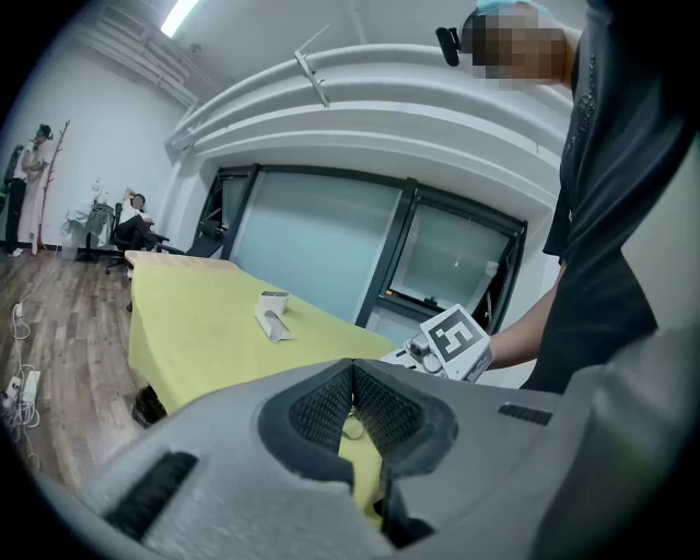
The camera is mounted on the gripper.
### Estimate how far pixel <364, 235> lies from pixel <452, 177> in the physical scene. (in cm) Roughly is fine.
75

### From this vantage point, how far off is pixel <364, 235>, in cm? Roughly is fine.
128

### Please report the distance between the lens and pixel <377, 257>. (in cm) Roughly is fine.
124

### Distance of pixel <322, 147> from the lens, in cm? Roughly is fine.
103

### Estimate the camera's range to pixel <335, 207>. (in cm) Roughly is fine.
136

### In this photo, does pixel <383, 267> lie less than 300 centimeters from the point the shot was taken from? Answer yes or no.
yes

